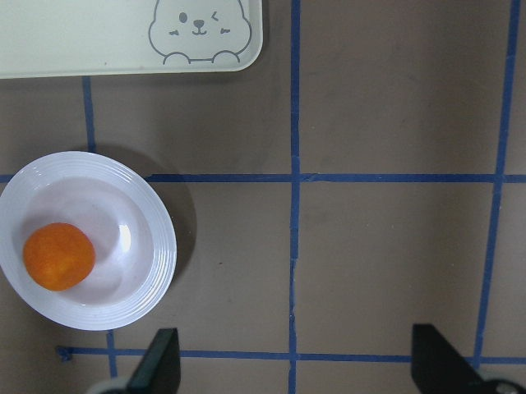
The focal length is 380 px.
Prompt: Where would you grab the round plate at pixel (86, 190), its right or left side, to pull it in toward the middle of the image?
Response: right

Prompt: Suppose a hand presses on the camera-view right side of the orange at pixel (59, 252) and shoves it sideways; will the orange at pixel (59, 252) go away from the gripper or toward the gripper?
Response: away from the gripper

